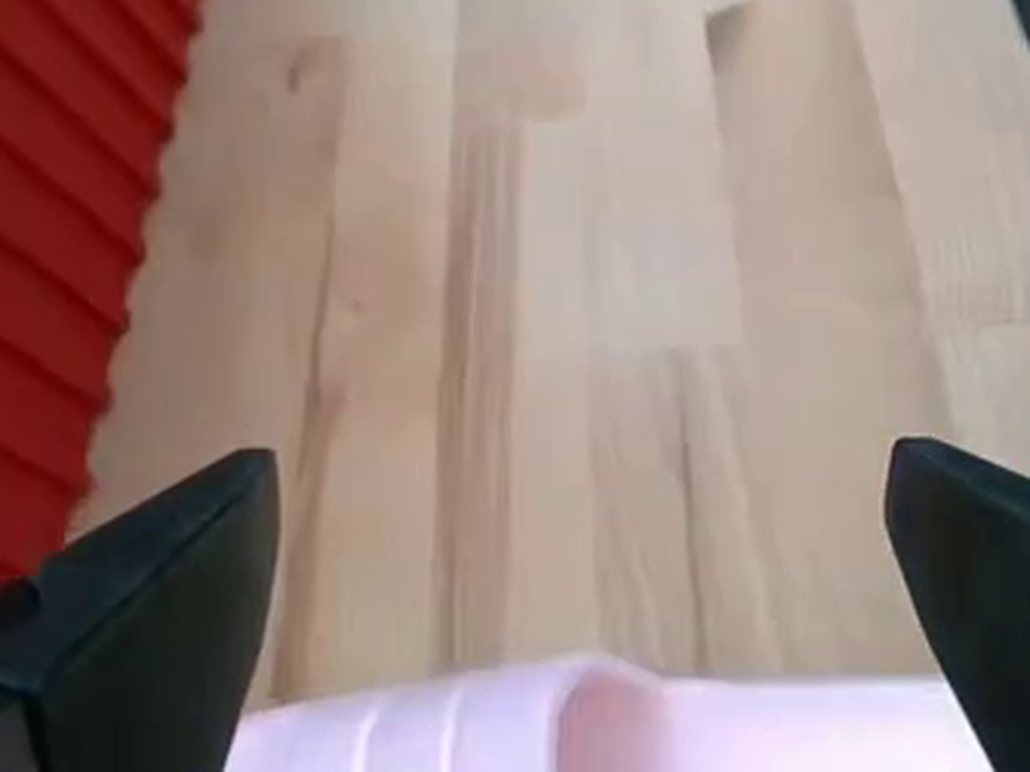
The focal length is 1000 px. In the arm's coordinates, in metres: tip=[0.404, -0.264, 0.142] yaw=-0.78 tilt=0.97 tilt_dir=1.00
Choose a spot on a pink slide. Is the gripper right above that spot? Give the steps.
Pink slide: at (622, 758)
Spot straight below the gripper: (715, 708)
Offset right in the picture ≈ -0.019 m
Offset up in the picture ≈ -0.009 m
Picture right, in the arm's axes = (cos(yaw), sin(yaw)) = (cos(-0.78), sin(-0.78)) = (0.711, -0.703)
Picture up, in the arm's axes = (-sin(yaw), cos(yaw)) = (0.703, 0.711)
Move = offset right × picture right + offset up × picture up = -0.019 × (0.711, -0.703) + (-0.009) × (0.703, 0.711) = (-0.020, 0.007) m
Goal = tip + move = (0.404, -0.264) + (-0.020, 0.007) = (0.384, -0.257) m
Distance to move = √((-0.020)² + 0.007²) = 0.021 m
Lined up (within 0.02 m)? 0.021 ≥ 0.02, so no
